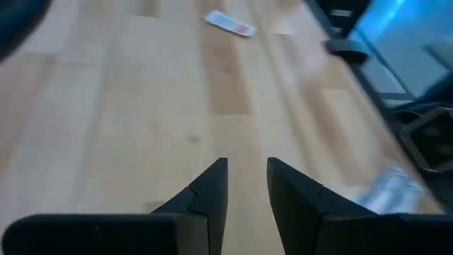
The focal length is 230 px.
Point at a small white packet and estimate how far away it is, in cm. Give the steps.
Pixel: (216, 18)
Opposite edges: (207, 14), (255, 33)
Apparent size = √((255 - 207)² + (33 - 14)²) = 52 px
True size ≈ 6.9 cm
Depth = focal length · true size / apparent size = 230 · 6.9 / 52 = 30.5 cm
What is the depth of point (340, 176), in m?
0.195
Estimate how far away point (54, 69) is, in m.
0.207
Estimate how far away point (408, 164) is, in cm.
21.6
